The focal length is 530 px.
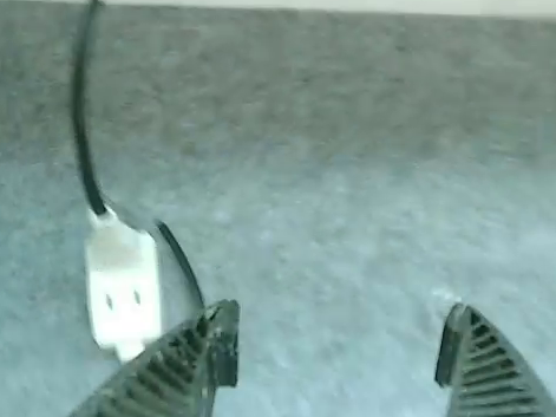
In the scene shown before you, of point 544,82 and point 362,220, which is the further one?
point 544,82

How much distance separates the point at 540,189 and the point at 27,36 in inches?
11.71

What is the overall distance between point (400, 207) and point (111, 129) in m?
0.16

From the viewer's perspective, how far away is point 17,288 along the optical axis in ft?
0.83

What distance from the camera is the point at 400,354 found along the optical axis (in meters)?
0.26

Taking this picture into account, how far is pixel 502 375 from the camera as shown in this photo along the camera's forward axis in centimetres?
9.8

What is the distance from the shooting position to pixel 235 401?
0.815 feet

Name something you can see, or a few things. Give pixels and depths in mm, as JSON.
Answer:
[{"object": "slotted socket", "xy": [122, 287], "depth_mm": 237}]

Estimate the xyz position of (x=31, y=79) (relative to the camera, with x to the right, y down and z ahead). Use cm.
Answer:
(-13.1, -6.9, 28.7)

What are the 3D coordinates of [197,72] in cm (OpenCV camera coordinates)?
(-4.5, -7.6, 30.0)

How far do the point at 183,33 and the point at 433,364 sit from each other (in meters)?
0.23

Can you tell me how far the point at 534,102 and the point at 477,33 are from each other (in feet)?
0.18

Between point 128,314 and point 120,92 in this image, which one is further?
point 120,92

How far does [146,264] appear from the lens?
0.24 metres

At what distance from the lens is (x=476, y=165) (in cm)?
30.2

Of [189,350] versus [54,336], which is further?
[54,336]

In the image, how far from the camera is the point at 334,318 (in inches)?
10.45

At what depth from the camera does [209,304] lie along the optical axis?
0.26 meters
